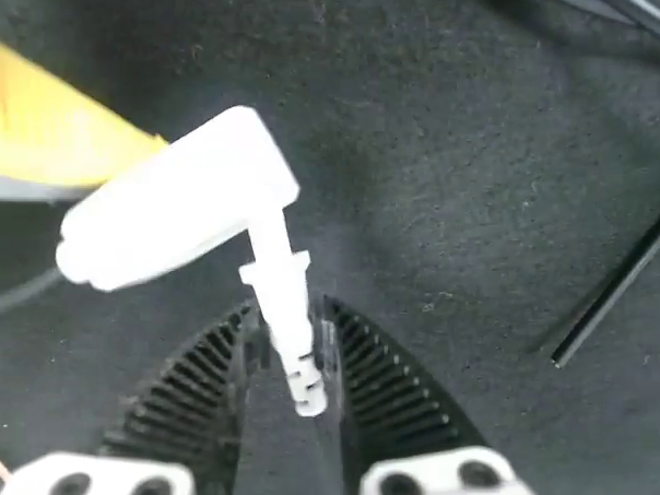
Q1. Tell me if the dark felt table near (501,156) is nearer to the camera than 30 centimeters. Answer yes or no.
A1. Yes

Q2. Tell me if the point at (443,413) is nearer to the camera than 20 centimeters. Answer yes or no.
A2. Yes

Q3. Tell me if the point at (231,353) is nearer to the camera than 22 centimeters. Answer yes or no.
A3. Yes

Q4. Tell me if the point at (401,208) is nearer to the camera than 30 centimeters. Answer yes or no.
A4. Yes

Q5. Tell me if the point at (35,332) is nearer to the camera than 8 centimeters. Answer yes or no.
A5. No

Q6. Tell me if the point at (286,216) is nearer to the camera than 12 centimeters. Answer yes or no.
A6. No

